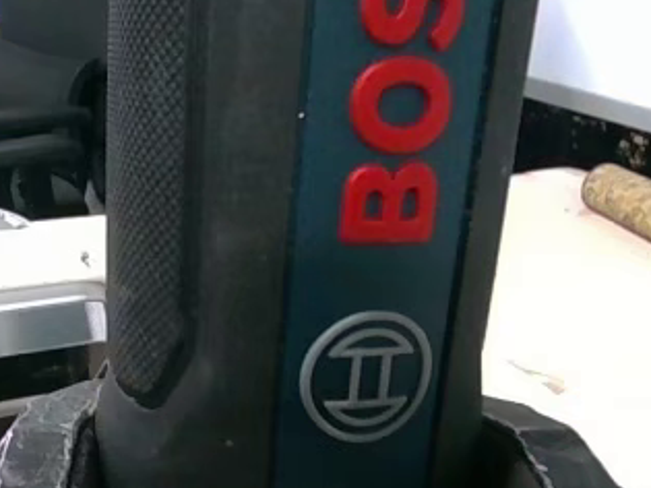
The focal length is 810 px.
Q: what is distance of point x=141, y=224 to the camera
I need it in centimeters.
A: 6.5 centimeters
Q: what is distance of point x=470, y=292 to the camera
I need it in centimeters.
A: 6.9 centimeters
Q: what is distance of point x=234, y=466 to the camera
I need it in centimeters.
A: 6.6 centimeters
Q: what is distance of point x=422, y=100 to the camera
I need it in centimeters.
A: 6.4 centimeters
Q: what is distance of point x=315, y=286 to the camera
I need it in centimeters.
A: 6.3 centimeters
